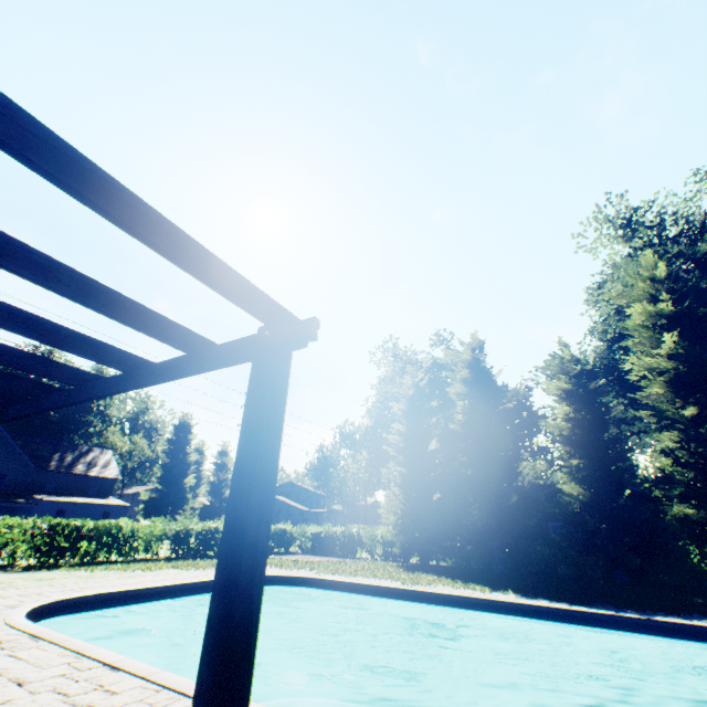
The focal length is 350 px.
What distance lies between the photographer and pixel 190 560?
18.4 meters

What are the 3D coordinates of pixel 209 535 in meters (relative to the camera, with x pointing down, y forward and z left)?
(11.32, 22.02, 8.98)

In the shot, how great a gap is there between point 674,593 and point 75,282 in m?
20.5

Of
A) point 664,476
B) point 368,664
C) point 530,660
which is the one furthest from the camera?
point 664,476

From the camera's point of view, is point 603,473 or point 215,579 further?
point 603,473

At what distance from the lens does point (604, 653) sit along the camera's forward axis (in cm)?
963

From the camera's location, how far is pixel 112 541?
1681cm

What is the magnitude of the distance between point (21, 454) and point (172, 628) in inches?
1802

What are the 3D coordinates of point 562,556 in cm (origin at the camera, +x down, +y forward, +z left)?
(1089, 1898, -1124)

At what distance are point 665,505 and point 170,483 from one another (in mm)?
50047

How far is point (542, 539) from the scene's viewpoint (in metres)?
18.7

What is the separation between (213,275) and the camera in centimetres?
178

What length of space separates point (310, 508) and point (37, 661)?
69.3 m

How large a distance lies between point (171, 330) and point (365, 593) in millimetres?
14376

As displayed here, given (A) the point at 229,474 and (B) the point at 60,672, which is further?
(A) the point at 229,474

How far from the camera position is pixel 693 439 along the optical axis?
1603 cm

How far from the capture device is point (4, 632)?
645cm

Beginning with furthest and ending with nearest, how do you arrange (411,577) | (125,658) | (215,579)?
(411,577) > (125,658) > (215,579)

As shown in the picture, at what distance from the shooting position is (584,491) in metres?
17.2

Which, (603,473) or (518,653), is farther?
(603,473)

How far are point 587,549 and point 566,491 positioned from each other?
107 inches

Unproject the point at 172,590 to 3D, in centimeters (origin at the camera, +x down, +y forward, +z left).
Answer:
(783, 1169, 597)

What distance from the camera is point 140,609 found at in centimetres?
1077
